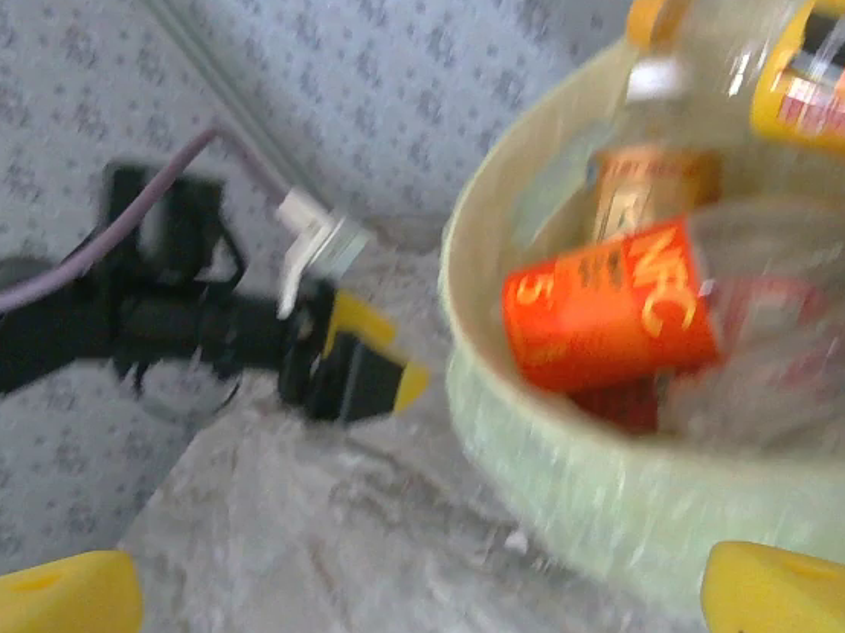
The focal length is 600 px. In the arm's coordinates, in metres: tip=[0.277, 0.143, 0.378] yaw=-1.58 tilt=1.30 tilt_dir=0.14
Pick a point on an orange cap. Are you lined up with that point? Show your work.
Orange cap: pixel (659, 9)
Spot straight below the gripper: below the picture
Error right in the picture ≈ 0.109 m
Error up in the picture ≈ 0.252 m
Picture right, in the arm's axes = (cos(yaw), sin(yaw)) = (cos(-1.58), sin(-1.58)) = (-0.009, -1.000)
Picture up, in the arm's axes = (-sin(yaw), cos(yaw)) = (1.000, -0.009)
Move = error right * picture right + error up * picture up = 0.109 * (-0.009, -1.000) + 0.252 * (1.000, -0.009) = (0.251, -0.111) m
New position = tip + move = (0.277, 0.143) + (0.251, -0.111) = (0.528, 0.032) m
Length of the move = sqrt(0.251^2 + (-0.111)^2) = 0.274 m
Lined up (within 0.02 m)? 0.274 >= 0.02, so no
